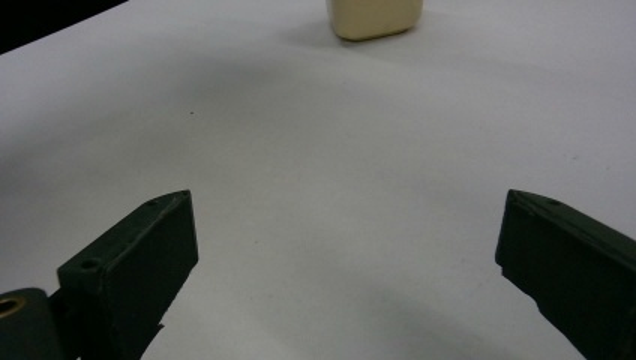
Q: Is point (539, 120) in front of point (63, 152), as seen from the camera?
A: yep
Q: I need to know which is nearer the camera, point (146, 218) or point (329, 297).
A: point (146, 218)
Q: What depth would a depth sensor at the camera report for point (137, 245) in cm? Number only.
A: 6.8
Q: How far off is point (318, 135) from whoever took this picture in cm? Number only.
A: 22.3
